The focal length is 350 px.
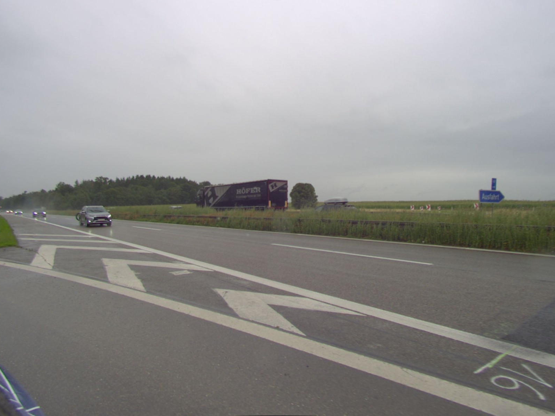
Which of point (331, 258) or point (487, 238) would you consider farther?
point (487, 238)

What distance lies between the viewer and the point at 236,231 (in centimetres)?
2161

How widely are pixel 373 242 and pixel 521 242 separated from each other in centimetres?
515

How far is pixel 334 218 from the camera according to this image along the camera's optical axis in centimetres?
1649

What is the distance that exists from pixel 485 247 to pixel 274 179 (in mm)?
22970

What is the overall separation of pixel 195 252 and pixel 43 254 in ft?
16.2

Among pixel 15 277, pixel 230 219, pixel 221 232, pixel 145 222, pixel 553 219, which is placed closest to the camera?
pixel 15 277

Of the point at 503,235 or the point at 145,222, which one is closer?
the point at 503,235

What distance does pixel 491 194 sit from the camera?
26108 millimetres

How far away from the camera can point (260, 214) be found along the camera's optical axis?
74.3 ft

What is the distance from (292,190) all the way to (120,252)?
2271 centimetres

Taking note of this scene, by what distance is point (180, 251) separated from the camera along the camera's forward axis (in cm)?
1144

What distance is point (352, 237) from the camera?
49.3ft

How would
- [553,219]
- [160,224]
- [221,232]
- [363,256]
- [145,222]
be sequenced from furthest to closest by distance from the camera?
[145,222], [160,224], [221,232], [553,219], [363,256]

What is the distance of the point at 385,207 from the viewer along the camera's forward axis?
16759 millimetres

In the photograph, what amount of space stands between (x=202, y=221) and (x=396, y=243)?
17.1m

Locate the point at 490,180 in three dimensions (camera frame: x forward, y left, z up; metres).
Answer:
(26.11, -16.12, 2.05)

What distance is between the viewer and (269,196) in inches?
1321

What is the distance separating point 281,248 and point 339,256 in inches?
108

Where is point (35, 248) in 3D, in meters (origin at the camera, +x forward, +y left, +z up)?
(13.60, 9.47, -1.52)

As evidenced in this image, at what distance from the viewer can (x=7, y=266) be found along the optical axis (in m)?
9.20

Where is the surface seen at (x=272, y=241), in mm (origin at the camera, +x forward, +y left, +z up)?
(14293, 188, -1330)

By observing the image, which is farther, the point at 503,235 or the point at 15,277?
the point at 503,235
